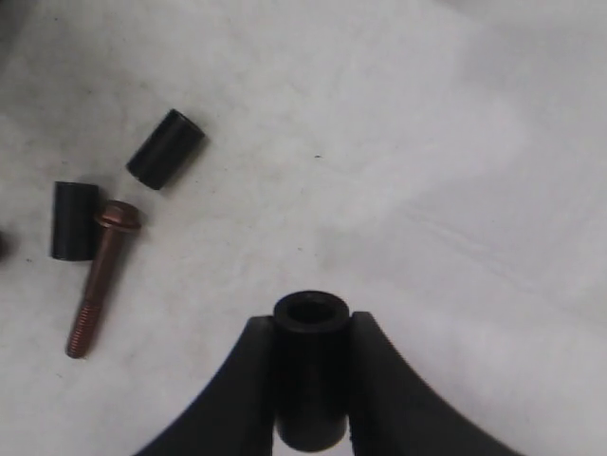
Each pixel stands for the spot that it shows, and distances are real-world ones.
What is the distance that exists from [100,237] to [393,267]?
130 millimetres

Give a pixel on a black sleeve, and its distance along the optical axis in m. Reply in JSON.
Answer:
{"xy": [312, 381], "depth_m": 0.103}

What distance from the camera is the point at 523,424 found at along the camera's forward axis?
21.4 centimetres

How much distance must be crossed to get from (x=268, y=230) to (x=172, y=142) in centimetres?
5.7

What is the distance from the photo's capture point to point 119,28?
20.4 centimetres

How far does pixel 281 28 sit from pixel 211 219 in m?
0.090

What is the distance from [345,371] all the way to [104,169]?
154 mm

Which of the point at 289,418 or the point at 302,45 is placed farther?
the point at 302,45

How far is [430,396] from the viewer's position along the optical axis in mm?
80

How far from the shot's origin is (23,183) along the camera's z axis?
8.30 inches

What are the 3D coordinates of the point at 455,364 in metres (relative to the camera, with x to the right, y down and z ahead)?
(0.068, 0.071, 0.214)

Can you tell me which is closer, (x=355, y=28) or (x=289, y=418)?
(x=289, y=418)

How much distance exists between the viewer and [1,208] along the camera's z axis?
0.212 meters

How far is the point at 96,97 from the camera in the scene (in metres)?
0.207

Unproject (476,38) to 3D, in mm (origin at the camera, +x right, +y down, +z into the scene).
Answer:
(74, -74, 204)

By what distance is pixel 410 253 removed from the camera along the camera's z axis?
21.1cm

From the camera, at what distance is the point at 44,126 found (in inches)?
8.21
